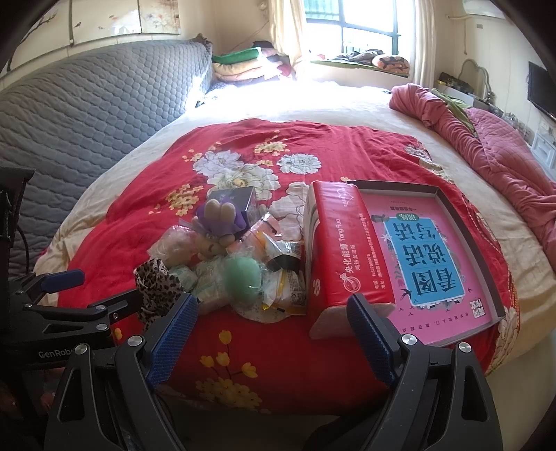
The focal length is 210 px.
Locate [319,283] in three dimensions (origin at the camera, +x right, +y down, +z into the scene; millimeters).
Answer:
(41, 42, 191)

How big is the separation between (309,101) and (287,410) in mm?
1233

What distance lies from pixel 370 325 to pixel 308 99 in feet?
4.007

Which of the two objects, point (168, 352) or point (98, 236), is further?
point (98, 236)

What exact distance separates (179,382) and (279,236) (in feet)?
0.848

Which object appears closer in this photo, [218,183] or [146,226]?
[146,226]

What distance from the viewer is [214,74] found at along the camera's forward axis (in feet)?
4.654

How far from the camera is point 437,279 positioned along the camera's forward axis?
250mm

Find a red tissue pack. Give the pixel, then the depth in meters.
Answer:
(344,250), 0.202 meters

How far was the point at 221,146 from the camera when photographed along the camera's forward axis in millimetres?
591

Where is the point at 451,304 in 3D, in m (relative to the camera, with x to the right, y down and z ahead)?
(0.257, 0.096, 0.220)

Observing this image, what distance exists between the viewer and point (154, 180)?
0.477m

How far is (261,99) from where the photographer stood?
3.403ft

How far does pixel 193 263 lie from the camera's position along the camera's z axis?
0.943ft

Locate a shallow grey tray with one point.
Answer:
(483,265)

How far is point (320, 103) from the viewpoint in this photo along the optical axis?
921 mm

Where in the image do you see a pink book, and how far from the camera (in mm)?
(427, 257), 277 mm

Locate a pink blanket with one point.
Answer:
(487, 139)

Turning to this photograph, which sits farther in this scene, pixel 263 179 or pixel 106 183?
pixel 106 183

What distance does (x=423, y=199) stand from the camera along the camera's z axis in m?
0.366

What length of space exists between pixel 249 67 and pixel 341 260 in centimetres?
197.2
